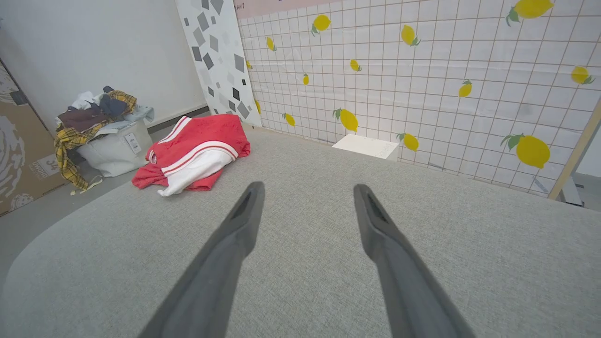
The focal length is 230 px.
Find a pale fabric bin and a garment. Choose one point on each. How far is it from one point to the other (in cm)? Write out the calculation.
Pale fabric bin: pixel (113, 155), depth ~ 127.9 cm
Garment: pixel (205, 142), depth ~ 40.1 cm
Offset in the image plane ~ 88.6 cm
Depth offset = 127.9 - 40.1 = 87.8 cm
Distance = sqrt(offset in the image plane**2 + depth offset**2) = sqrt(88.6**2 + 87.8**2) = 124.7 cm
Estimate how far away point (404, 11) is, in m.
0.67
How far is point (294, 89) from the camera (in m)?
1.08
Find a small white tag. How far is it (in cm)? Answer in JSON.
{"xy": [130, 137], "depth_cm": 129.6}
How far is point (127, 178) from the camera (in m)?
1.30
